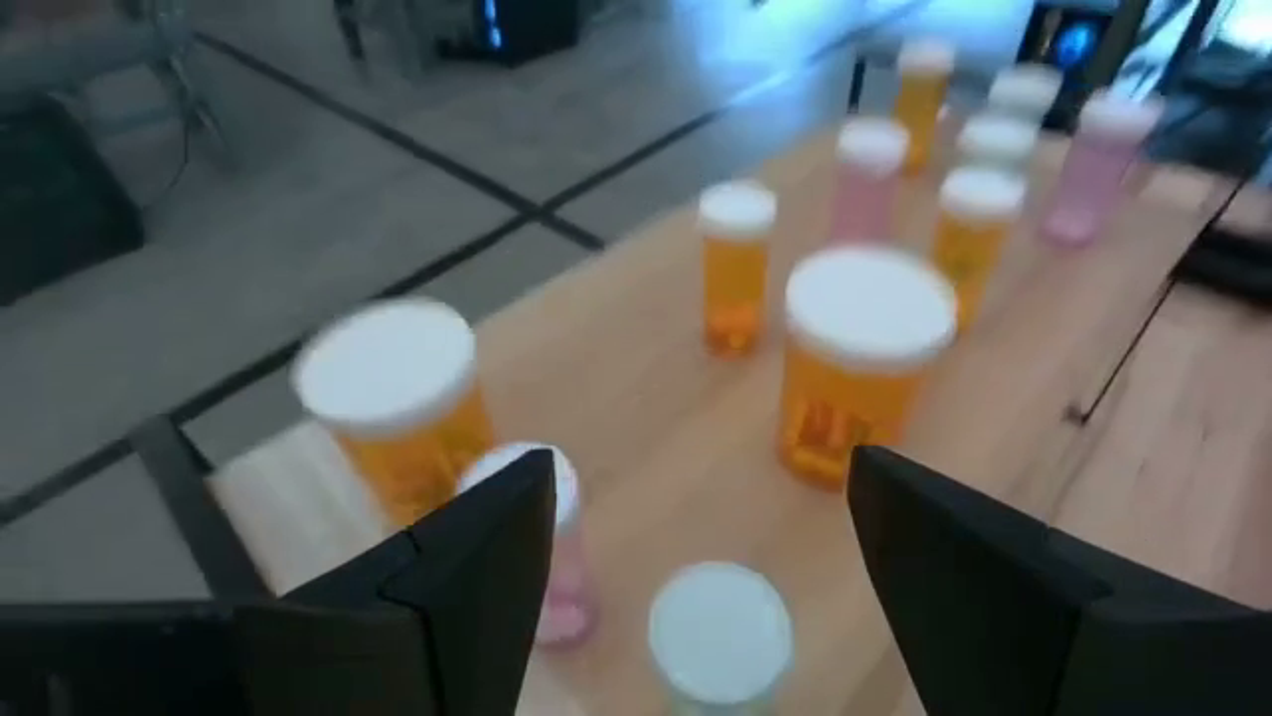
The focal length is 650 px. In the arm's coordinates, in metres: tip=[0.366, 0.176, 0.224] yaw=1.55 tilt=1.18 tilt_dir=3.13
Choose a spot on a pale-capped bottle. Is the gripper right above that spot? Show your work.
Pale-capped bottle: at (718, 627)
Going straight down, the gripper lands at: (697, 564)
Gap right in the picture ≈ 0.003 m
Gap up in the picture ≈ -0.012 m
Picture right, in the arm's axes = (cos(yaw), sin(yaw)) = (cos(1.55), sin(1.55)) = (0.021, 1.000)
Picture up, in the arm's axes = (-sin(yaw), cos(yaw)) = (-1.000, 0.021)
Move = gap right × picture right + gap up × picture up = 0.003 × (0.021, 1.000) + (-0.012) × (-1.000, 0.021) = (0.012, 0.003) m
New position = tip + move = (0.366, 0.176) + (0.012, 0.003) = (0.378, 0.179) m
Distance to move = √(0.012² + 0.003²) = 0.012 m
Lined up (within 0.02 m)? 0.012 < 0.02, so yes
